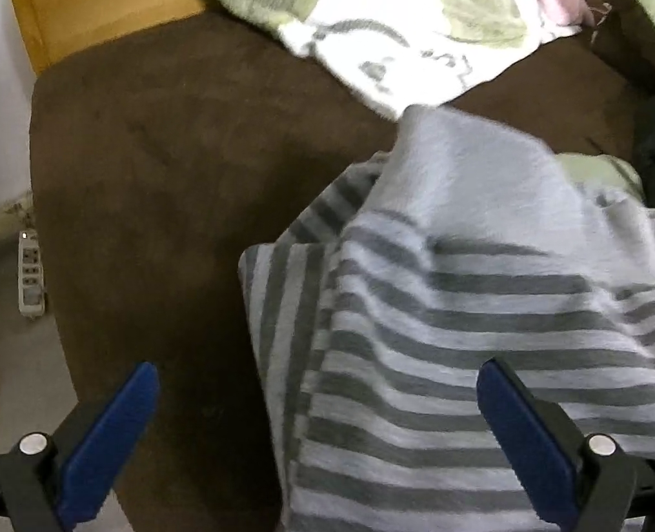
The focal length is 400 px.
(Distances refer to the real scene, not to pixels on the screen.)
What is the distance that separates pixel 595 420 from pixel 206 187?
0.891ft

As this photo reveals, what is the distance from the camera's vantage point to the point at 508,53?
1.595 feet

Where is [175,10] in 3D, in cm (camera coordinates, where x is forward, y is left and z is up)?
(40.4, 19.4, 32.9)

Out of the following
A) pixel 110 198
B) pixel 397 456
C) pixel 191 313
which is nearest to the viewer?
pixel 397 456

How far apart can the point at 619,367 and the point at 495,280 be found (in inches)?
2.65

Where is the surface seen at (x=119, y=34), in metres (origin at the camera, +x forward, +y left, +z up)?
(0.384, 0.260, 0.290)

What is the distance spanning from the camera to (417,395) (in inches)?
5.28

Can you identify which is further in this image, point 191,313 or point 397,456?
point 191,313

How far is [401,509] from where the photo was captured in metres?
0.11

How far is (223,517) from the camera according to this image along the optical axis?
16.6cm

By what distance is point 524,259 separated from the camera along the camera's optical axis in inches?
6.04

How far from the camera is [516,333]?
14.8 centimetres

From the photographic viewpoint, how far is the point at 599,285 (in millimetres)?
146

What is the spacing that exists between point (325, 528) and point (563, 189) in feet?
0.64

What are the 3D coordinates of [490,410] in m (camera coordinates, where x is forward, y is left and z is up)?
(0.098, -0.045, -0.040)

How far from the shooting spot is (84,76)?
13.02 inches

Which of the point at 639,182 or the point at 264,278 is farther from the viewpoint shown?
the point at 639,182

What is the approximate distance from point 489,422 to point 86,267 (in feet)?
0.82

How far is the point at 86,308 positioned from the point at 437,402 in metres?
0.21

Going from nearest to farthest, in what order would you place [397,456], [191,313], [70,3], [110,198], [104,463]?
1. [104,463]
2. [397,456]
3. [191,313]
4. [110,198]
5. [70,3]

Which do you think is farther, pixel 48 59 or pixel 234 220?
pixel 48 59

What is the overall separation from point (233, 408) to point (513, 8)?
70.8cm

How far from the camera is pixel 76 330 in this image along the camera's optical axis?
8.29 inches
